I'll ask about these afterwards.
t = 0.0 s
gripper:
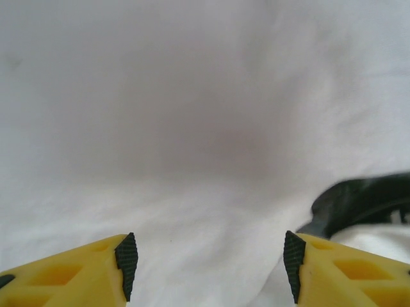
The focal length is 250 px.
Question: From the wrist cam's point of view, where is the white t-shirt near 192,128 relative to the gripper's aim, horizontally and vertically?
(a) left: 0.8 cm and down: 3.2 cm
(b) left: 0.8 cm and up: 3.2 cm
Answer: (b)

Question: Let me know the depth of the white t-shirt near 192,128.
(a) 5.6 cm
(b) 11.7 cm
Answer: (b)

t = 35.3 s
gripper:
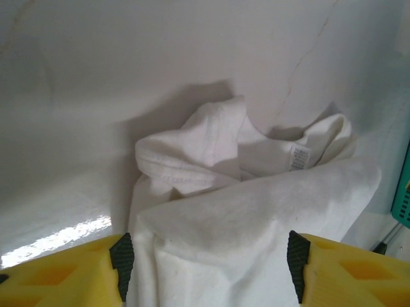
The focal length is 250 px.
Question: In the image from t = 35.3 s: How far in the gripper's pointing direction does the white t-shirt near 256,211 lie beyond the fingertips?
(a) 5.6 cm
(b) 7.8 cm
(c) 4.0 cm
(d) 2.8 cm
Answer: (c)

